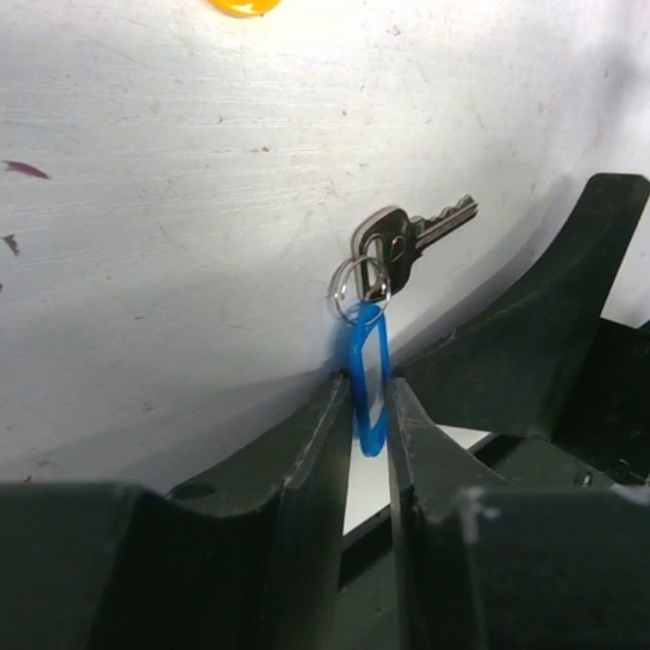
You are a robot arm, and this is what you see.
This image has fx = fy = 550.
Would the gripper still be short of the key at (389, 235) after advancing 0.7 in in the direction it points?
Yes.
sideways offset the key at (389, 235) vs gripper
Right: 0.2 in.
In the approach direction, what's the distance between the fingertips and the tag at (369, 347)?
0.4 in.
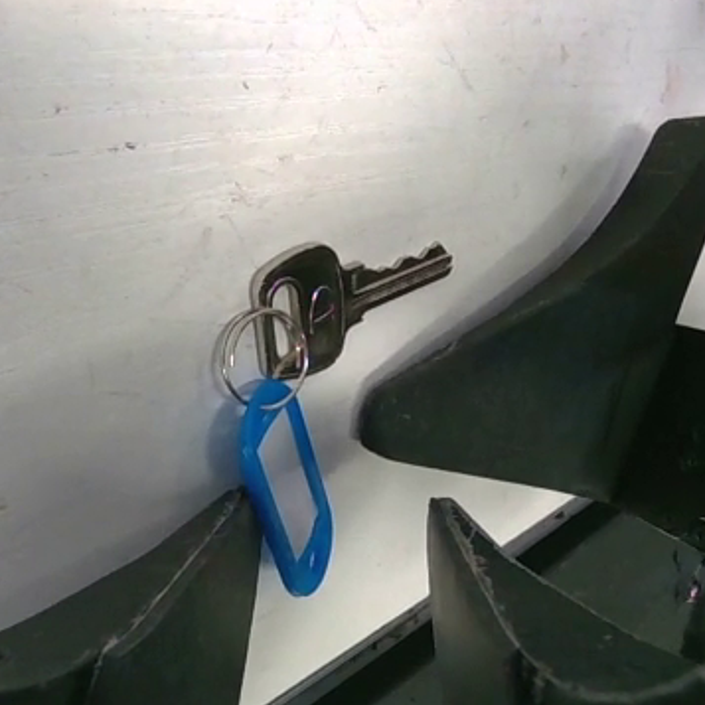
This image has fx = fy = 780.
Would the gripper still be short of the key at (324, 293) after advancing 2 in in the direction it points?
No.
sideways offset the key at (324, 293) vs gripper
Left: 0.1 in.
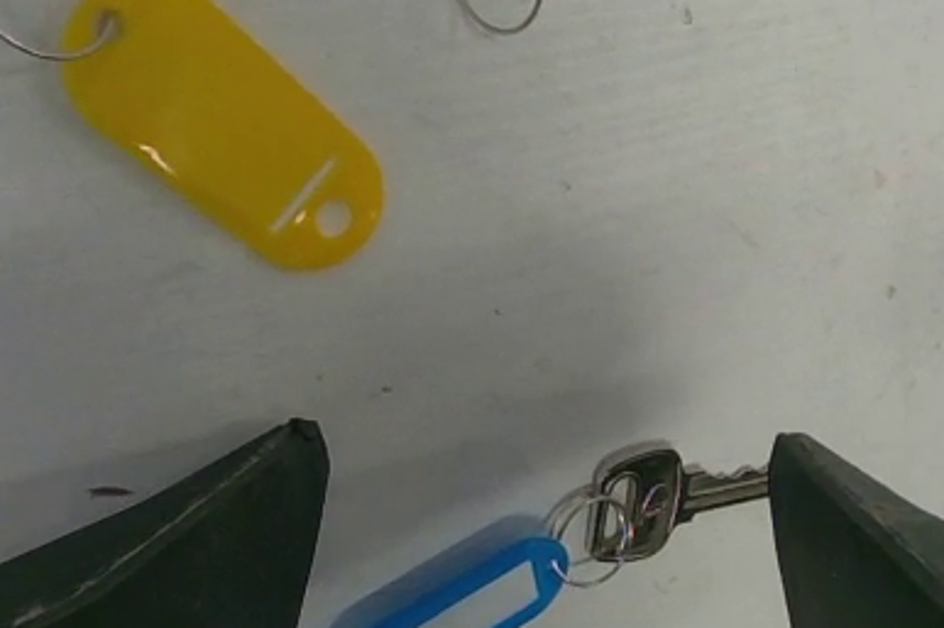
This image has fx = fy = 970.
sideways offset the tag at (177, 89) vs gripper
Left: 1.9 in.
